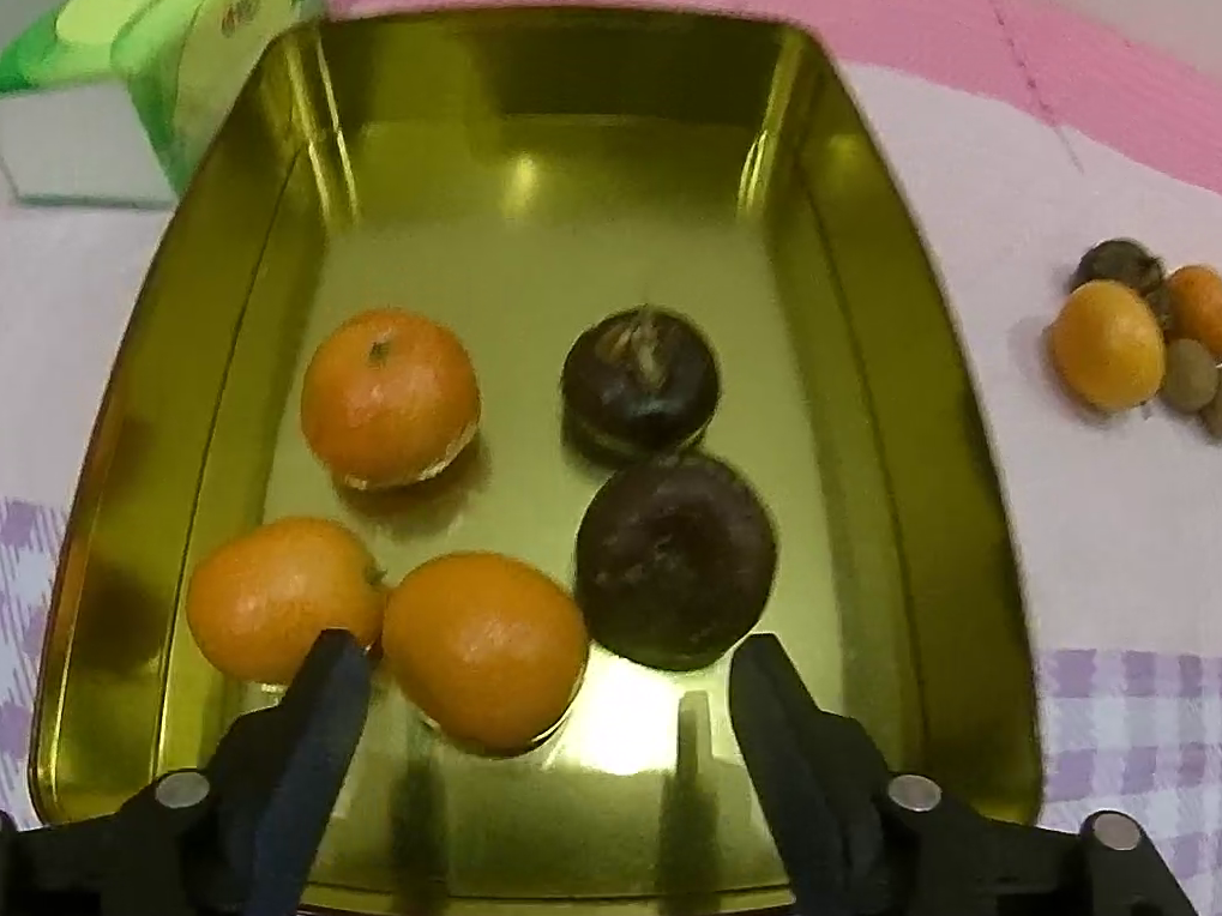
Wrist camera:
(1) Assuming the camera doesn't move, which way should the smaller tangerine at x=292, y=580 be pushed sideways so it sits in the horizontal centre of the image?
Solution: right
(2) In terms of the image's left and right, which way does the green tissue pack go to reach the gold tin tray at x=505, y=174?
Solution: right
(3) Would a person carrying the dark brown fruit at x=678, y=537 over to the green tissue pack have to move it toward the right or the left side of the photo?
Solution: left
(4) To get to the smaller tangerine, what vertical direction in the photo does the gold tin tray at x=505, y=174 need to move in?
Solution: down
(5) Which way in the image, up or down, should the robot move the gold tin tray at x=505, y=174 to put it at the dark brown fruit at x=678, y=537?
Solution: down
